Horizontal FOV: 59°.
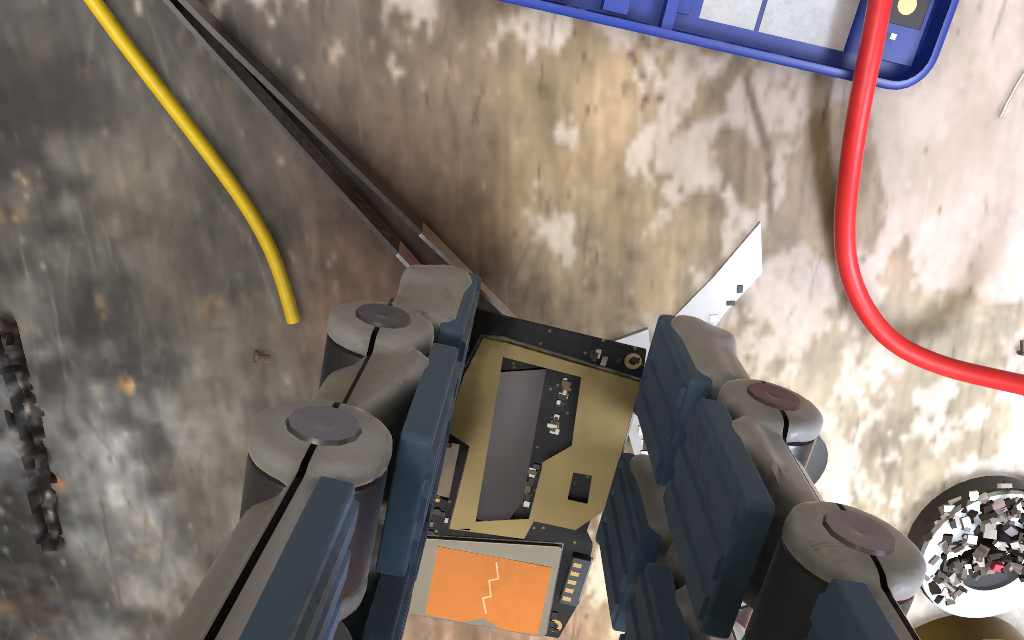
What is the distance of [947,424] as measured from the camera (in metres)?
0.218

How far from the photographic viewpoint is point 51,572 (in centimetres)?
21.4

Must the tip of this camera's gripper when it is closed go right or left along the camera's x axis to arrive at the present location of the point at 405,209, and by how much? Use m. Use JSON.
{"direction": "left", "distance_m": 0.026}

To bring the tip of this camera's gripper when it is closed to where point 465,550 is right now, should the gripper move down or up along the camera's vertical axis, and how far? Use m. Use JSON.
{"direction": "down", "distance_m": 0.021}

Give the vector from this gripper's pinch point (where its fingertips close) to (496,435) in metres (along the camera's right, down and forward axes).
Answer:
(-0.008, -0.003, 0.020)

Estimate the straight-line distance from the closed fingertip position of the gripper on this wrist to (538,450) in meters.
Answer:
0.022

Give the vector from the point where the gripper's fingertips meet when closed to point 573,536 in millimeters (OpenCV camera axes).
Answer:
(7, 18, 28)

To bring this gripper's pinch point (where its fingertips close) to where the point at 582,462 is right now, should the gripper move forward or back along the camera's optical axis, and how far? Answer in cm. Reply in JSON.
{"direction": "forward", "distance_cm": 2.0}

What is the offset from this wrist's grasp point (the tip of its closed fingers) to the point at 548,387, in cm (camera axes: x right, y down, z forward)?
(0.2, -1.2, 1.7)

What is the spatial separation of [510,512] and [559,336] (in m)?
0.037

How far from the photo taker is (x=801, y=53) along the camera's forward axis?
18.0cm

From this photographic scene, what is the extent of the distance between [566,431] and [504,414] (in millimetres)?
12

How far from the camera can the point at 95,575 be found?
0.215 meters

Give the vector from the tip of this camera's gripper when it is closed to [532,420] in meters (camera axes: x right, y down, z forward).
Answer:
(-0.001, -0.006, 0.019)

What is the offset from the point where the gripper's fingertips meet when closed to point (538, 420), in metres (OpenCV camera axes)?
(0.000, -0.005, 0.020)

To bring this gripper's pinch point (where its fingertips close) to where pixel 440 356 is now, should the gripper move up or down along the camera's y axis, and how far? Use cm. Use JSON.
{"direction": "up", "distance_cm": 1.9}

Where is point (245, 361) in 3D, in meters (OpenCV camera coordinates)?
(-0.058, 0.009, 0.198)

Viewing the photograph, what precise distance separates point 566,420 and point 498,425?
0.013m

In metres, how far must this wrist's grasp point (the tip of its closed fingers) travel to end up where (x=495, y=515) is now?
0.030

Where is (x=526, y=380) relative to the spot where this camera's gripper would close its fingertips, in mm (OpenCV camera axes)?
(-2, -13, 16)
